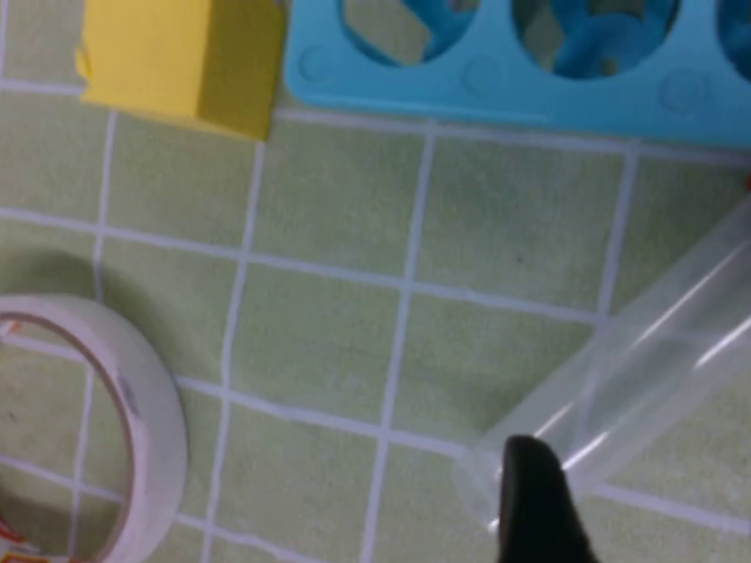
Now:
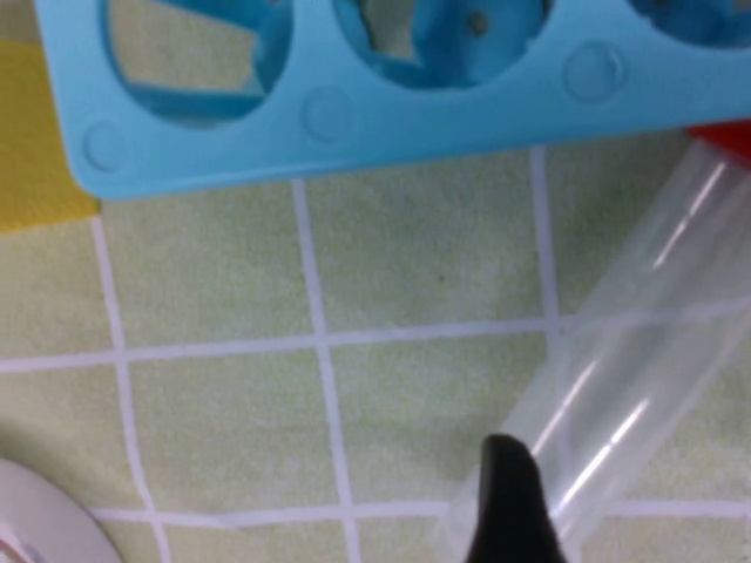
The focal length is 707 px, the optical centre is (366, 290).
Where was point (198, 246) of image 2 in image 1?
[334, 184]
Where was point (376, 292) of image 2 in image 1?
[463, 257]
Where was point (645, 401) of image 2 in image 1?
[660, 406]
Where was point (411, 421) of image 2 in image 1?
[459, 371]
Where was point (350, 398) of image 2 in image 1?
[415, 339]
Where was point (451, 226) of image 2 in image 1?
[540, 220]
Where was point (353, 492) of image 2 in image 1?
[394, 418]
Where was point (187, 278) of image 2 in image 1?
[316, 207]
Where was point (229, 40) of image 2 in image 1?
[411, 30]
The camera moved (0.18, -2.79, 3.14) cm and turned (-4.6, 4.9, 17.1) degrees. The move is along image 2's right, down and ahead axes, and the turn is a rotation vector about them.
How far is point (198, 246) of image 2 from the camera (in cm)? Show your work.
Match in image 1: (334, 184)
Lens distortion: small
With the camera's turn undone = (334, 184) rotated by (4.6, -4.9, -17.1) degrees = (234, 148)
Disparity in y = 148 - 246 = -98 px
Pixels from centre = 148 - 290 = -142 px
Depth = (focal length * move down - pixels from centre * move ahead) / disparity = (707 * (-2.79) - (-142) * 3.14) / (-98) = (-1972.53 - (-445.88)) / (-98) = -1526.65 / (-98) = 15.6 cm
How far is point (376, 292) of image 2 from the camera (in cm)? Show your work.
Match in image 1: (463, 257)
Lens distortion: small
With the camera's turn undone = (463, 257) rotated by (4.6, -4.9, -17.1) degrees = (381, 183)
Disparity in y = 183 - 292 = -109 px
Pixels from centre = 183 - 290 = -107 px
Depth = (focal length * move down - pixels from centre * move ahead) / disparity = (707 * (-2.79) - (-107) * 3.14) / (-109) = (-1972.53 - (-335.98)) / (-109) = -1636.55 / (-109) = 15.0 cm
